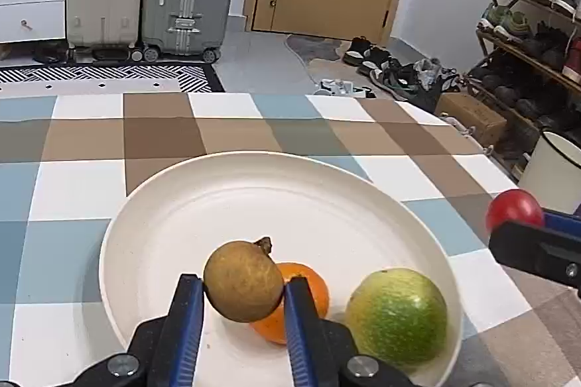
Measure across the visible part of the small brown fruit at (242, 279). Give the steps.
True size ≈ 2.7 cm
Edge pixels: (229, 241), (256, 320)
Size in the image = √((256 - 229)² + (320 - 241)²) = 83 px
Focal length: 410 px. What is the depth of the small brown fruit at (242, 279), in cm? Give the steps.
Depth = focal length × true size / size in the image = 410 × 2.7 / 83 = 13.3 cm
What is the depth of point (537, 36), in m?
1.39
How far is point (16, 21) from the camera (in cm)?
166.3
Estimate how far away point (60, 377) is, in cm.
18.6
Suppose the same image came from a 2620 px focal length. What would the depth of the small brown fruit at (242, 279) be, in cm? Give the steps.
Depth = focal length × true size / size in the image = 2620 × 2.7 / 83 = 85.2 cm
